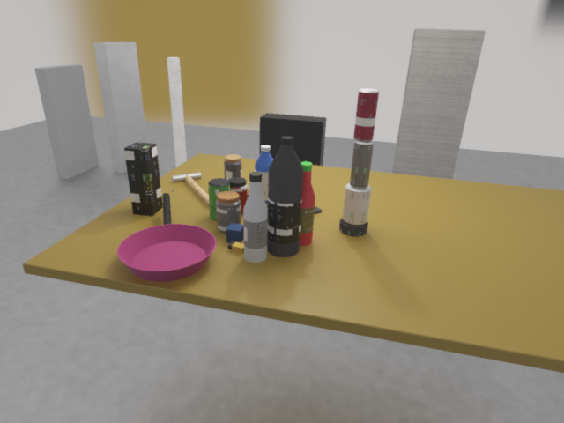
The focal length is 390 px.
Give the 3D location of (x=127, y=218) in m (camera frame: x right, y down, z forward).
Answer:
(-0.483, 0.021, 1.224)

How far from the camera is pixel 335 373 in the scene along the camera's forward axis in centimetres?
169.9

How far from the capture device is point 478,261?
105.3cm

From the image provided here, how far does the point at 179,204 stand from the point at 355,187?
23.60 inches

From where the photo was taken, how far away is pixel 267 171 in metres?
1.306

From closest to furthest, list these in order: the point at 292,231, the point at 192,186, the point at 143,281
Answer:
1. the point at 143,281
2. the point at 292,231
3. the point at 192,186

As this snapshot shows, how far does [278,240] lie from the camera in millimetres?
1020

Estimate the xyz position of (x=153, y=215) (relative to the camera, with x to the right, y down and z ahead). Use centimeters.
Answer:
(-40.7, 1.3, 124.5)

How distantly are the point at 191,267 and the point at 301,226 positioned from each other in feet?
1.054

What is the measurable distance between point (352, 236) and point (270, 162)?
37.1 centimetres

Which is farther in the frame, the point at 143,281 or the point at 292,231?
the point at 292,231

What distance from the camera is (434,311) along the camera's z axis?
854 mm

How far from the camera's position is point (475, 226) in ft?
4.109

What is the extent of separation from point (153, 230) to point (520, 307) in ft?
3.024

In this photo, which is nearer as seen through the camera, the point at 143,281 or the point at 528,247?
the point at 143,281

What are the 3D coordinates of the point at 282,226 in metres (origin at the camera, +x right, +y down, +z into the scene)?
(0.001, 0.039, 1.001)

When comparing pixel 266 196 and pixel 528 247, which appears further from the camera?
pixel 266 196

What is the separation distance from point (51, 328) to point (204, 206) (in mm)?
1180

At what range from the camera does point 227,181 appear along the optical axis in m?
1.197

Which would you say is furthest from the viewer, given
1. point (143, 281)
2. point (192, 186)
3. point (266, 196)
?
point (192, 186)

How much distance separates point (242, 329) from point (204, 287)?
1.103 meters

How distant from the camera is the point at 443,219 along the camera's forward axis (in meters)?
1.287

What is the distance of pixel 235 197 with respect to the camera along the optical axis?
1.114m
